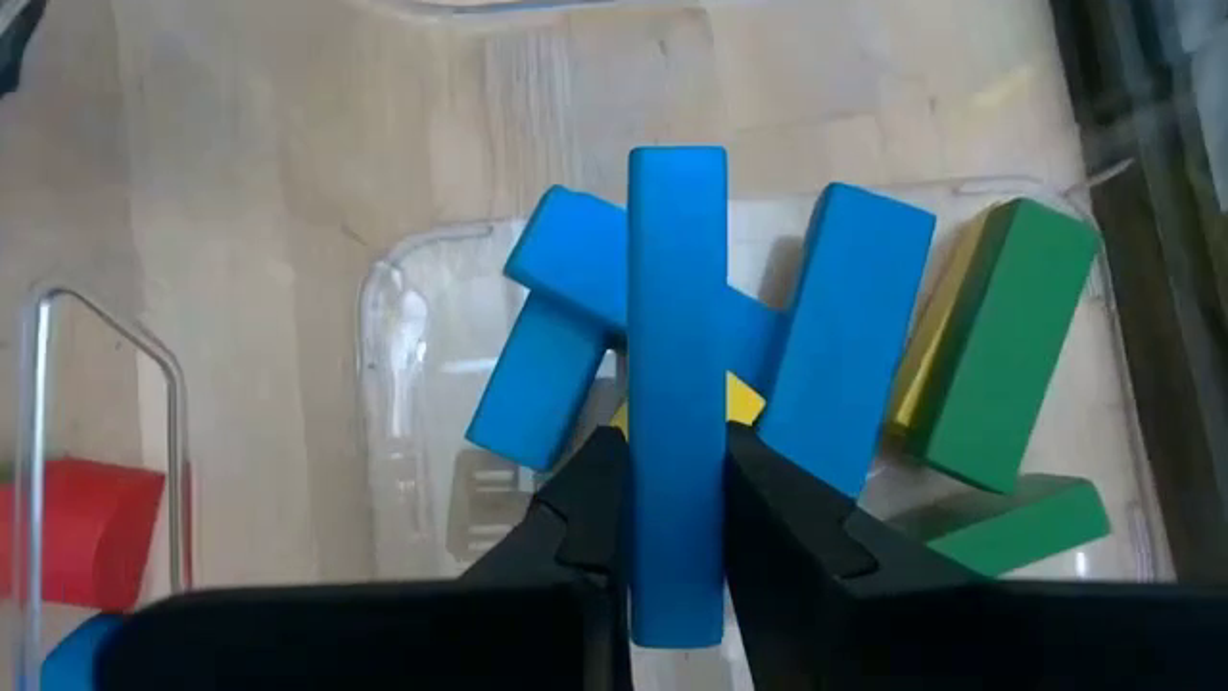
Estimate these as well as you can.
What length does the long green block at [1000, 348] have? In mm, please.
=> 76
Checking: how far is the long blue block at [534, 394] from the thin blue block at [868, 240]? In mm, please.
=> 96
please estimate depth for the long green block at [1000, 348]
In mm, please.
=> 161
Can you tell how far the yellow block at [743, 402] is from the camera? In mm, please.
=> 152
